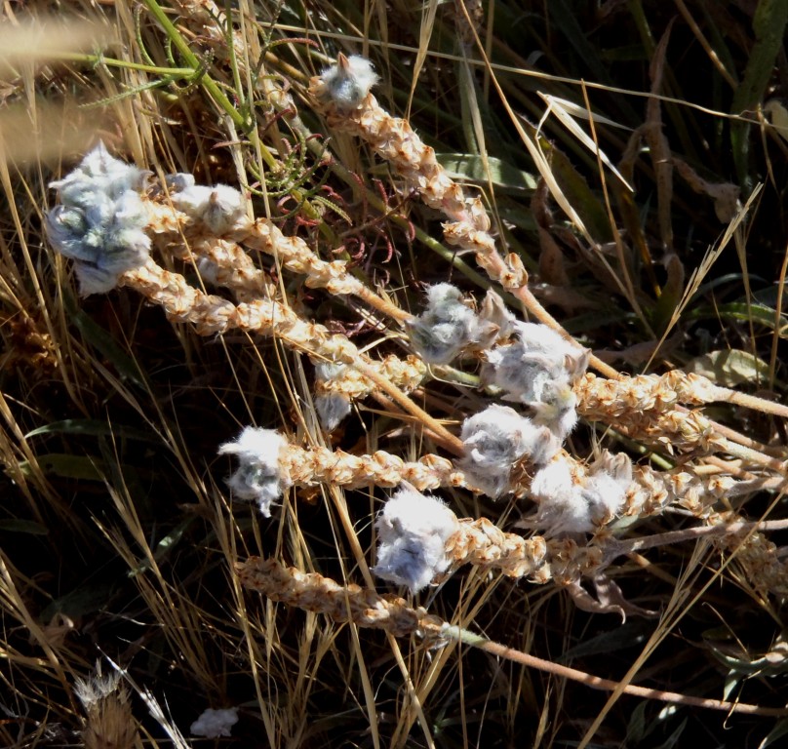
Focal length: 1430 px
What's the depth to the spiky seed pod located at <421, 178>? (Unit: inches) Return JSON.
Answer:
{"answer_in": 11.5}
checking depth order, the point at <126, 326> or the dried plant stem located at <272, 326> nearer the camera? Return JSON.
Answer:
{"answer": "dried plant stem located at <272, 326>"}
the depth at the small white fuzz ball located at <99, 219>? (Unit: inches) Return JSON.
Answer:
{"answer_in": 10.6}
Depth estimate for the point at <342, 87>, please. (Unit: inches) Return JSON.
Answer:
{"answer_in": 11.0}
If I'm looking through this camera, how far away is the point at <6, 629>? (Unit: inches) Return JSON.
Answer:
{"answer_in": 15.2}
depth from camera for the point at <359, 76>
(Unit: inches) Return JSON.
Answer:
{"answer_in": 11.0}
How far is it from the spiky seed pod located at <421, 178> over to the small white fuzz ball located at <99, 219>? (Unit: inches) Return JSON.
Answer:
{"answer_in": 2.6}
